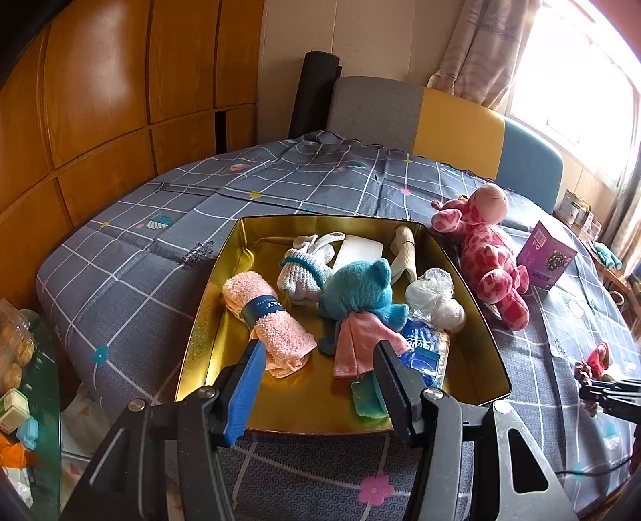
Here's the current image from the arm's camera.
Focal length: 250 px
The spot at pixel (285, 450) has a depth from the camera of 162 mm.
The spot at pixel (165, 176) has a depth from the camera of 582 mm.
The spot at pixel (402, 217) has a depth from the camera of 460 mm.
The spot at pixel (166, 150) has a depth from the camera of 702 mm.
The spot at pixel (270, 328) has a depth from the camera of 210 mm.
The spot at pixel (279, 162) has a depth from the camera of 664 mm.
